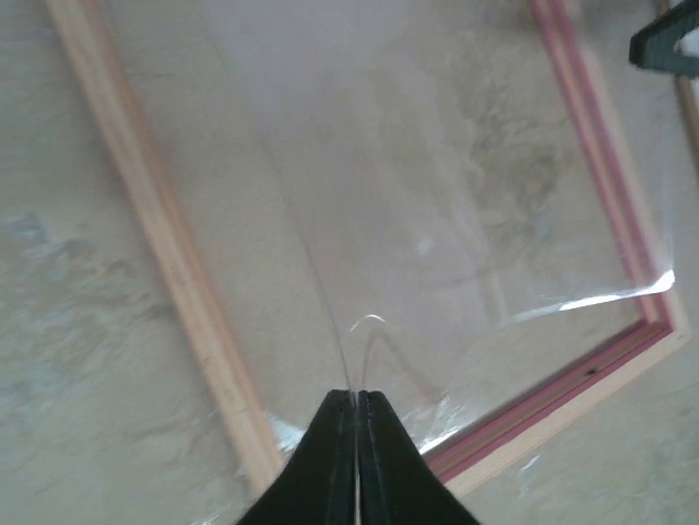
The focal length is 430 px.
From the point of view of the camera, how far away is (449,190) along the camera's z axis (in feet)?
0.96

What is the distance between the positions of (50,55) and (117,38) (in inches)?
1.34

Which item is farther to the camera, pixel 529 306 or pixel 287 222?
pixel 529 306

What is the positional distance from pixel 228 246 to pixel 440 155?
15.4 cm

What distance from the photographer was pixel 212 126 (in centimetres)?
24.6

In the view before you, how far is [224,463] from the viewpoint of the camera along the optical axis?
0.24m

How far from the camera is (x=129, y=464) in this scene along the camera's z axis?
0.22 meters

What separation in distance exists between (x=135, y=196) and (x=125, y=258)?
34 mm

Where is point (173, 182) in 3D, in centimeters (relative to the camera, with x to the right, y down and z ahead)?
(-9.9, -4.6, 23.7)

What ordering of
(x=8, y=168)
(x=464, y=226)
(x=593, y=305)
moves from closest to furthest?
(x=8, y=168) → (x=464, y=226) → (x=593, y=305)

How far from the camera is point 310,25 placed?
268 mm

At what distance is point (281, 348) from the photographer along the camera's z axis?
25.0 cm

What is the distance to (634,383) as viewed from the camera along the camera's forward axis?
0.34 meters

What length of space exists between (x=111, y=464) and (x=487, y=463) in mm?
221

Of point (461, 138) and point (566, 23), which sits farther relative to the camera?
point (566, 23)

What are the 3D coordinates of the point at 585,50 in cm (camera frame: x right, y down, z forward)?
(19.0, -17.2, 34.1)

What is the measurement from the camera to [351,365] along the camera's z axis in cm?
26.3

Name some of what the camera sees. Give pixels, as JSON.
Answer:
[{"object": "clear plastic sheet", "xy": [436, 219]}]
